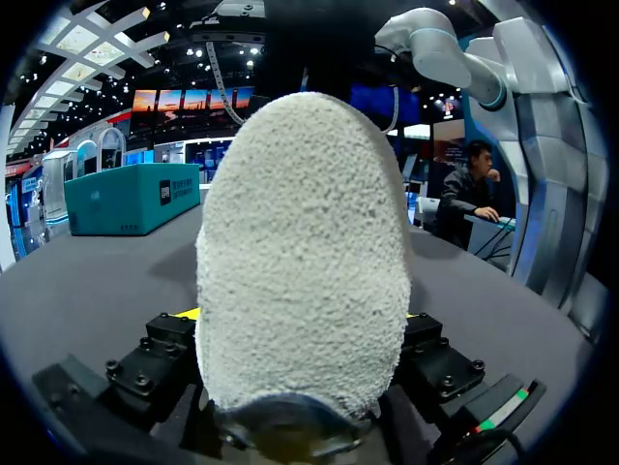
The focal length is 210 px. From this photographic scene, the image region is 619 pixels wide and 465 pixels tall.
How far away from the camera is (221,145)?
4708 millimetres

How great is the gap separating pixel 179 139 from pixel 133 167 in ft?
17.823

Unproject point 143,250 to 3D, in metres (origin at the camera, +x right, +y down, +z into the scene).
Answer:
(-0.253, 0.029, 0.252)

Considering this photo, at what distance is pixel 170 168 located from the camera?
1.325ft

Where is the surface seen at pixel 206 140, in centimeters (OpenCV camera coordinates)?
(-250.9, -236.2, 452.4)

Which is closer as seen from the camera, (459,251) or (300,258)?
(300,258)

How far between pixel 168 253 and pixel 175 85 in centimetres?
603.0

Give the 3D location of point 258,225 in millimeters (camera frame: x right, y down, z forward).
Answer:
(-10, -2, 47)

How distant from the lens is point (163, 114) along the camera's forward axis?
12.491 ft

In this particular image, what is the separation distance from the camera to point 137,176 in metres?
0.276

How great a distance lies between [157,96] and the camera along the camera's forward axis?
350.3 centimetres

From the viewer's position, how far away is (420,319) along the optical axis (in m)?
0.072

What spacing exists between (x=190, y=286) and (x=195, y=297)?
0.025m

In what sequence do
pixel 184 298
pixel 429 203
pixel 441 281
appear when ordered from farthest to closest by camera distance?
pixel 429 203
pixel 441 281
pixel 184 298

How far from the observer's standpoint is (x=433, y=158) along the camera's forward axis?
3846mm

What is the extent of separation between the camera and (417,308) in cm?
16.1

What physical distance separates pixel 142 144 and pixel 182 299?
611.4cm

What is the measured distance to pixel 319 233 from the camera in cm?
4.6

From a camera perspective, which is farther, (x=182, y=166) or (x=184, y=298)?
(x=182, y=166)

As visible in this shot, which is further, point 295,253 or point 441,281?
point 441,281

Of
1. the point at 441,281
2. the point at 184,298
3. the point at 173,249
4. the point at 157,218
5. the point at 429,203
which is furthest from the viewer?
the point at 429,203

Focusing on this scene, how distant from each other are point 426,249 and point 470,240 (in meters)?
0.915

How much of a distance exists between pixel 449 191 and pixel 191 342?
1502 millimetres
